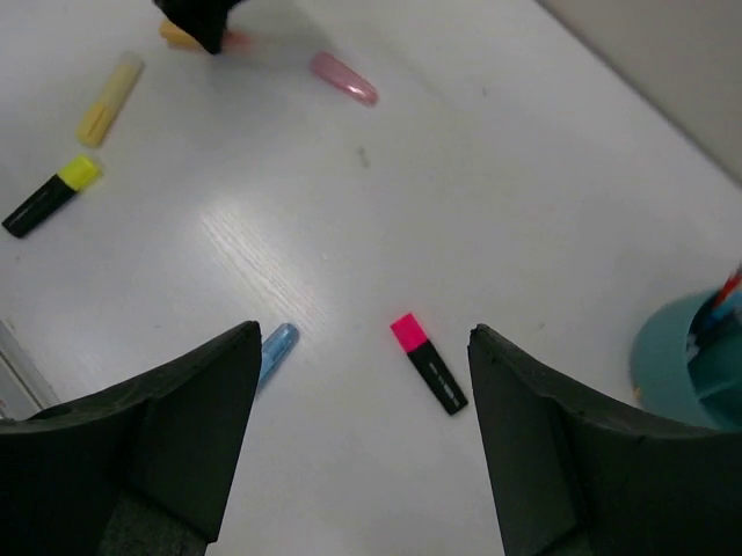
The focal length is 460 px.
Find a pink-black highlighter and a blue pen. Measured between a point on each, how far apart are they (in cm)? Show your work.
Pink-black highlighter: at (428, 364), depth ≈ 43.8 cm
Blue pen: at (275, 348), depth ≈ 43.6 cm
Offset in the image plane ≈ 14.7 cm
Depth offset = 43.8 - 43.6 = 0.2 cm
Distance = sqrt(offset in the image plane^2 + depth offset^2) = sqrt(14.7^2 + 0.2^2) = 14.7 cm
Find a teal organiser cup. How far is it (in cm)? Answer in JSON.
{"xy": [678, 359], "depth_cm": 37.9}
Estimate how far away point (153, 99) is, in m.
0.504
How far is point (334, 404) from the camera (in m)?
0.438
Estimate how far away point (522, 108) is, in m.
0.531
